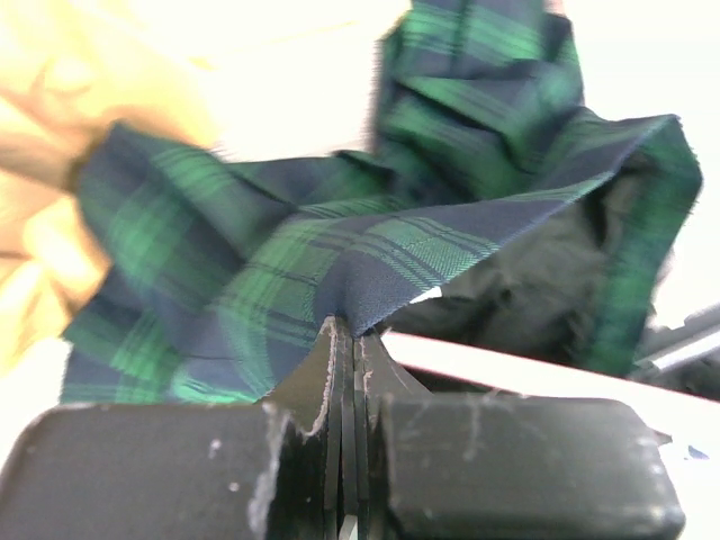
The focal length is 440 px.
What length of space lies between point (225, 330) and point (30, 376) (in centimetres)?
21.0

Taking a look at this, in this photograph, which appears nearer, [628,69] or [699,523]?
[628,69]

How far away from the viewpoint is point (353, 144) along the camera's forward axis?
1.240 feet

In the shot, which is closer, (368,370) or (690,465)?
(368,370)

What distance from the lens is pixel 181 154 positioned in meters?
0.287

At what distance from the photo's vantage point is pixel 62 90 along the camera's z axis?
11.12 inches

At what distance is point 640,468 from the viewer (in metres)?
0.031

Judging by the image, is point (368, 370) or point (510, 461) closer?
point (510, 461)

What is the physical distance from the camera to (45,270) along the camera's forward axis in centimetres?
31.0

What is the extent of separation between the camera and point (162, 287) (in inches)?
11.09

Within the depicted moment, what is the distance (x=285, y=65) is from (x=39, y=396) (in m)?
0.314

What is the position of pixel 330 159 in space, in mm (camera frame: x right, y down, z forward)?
(-25, -91, 357)

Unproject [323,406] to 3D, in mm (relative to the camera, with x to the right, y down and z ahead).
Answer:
(-6, 23, 75)

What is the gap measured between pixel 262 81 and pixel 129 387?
0.832ft

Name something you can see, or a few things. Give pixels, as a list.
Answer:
- pink hanger bar [540,377]

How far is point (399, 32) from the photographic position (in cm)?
36.8

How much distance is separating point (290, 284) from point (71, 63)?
22.7 centimetres

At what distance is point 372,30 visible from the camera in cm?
36.4
